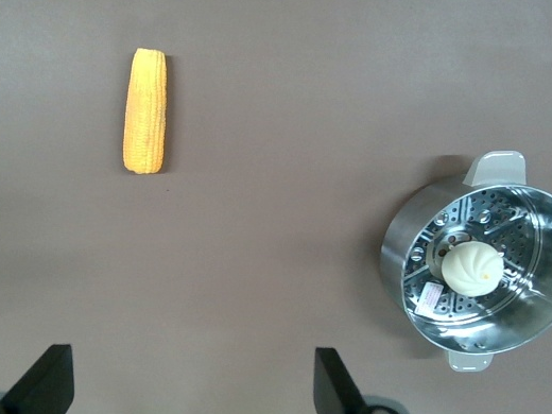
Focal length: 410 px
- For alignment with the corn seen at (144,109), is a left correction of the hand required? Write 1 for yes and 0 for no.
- 1
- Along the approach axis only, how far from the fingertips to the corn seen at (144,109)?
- 36.3 centimetres.
